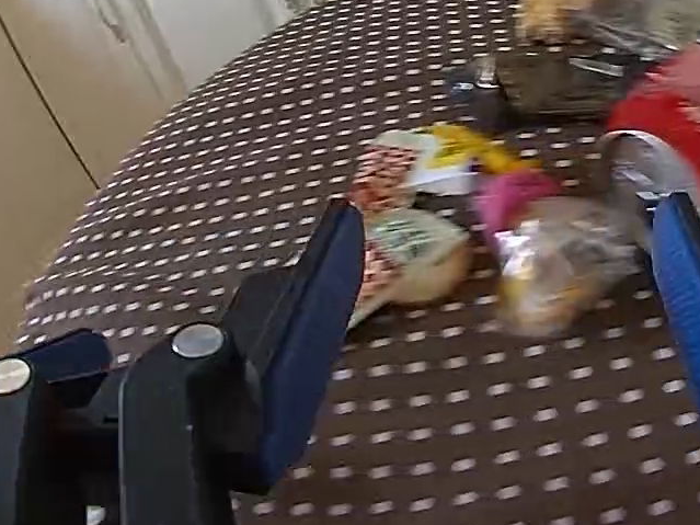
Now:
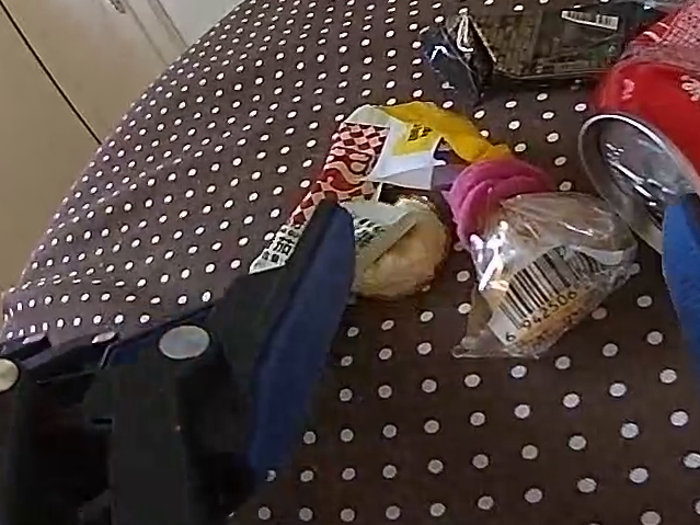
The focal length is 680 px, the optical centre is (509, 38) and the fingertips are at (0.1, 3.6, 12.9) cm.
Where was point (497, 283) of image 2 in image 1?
[519, 272]
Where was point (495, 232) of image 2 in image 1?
[519, 230]
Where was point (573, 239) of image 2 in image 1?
[586, 235]
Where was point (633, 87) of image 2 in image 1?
[642, 109]
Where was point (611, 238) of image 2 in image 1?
[618, 236]
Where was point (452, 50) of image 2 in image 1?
[475, 87]
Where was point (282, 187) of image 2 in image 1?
[315, 198]
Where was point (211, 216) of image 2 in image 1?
[245, 221]
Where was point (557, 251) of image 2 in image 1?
[572, 244]
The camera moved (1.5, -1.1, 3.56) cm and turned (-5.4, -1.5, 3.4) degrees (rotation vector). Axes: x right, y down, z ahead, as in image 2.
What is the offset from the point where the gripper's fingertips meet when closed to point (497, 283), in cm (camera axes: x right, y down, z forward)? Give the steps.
Same point in image 1: (519, 272)
Lens distortion: small
With the camera's turn undone = (519, 272) rotated by (5.4, 1.5, -3.4) degrees = (548, 201)
Parallax in y = 201 - 283 = -82 px
Pixels from centre = 201 - 38 = 163 px
Depth = (focal length * move down - pixels from centre * move ahead) / parallax = (680 * (-1.1) - 163 * 3.56) / (-82) = (-748 - 580.28) / (-82) = -1328.28 / (-82) = 16.2 cm
Right of the camera ≈ -0.3 cm
Down from the camera ≈ 6.1 cm
From the fingertips = (right, down, depth) - fingertips = (-0.3, 6.1, 16.2) - (0.1, 3.6, 12.9) = (-0.4, 2.5, 3.3) cm
Would the fingertips close on that exact spot? no
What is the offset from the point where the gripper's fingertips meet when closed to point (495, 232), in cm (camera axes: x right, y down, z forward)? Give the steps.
Same point in image 1: (519, 230)
Lens distortion: small
With the camera's turn undone = (519, 230) rotated by (5.4, 1.5, -3.4) degrees = (546, 161)
Parallax in y = 161 - 232 = -71 px
Pixels from centre = 161 - 38 = 123 px
Depth = (focal length * move down - pixels from centre * move ahead) / parallax = (680 * (-1.1) - 123 * 3.56) / (-71) = (-748 - 437.88) / (-71) = -1185.88 / (-71) = 16.7 cm
Right of the camera ≈ -0.3 cm
Down from the camera ≈ 5.0 cm
From the fingertips = (right, down, depth) - fingertips = (-0.3, 5.0, 16.7) - (0.1, 3.6, 12.9) = (-0.4, 1.4, 3.8) cm
Would the fingertips close on that exact spot? no
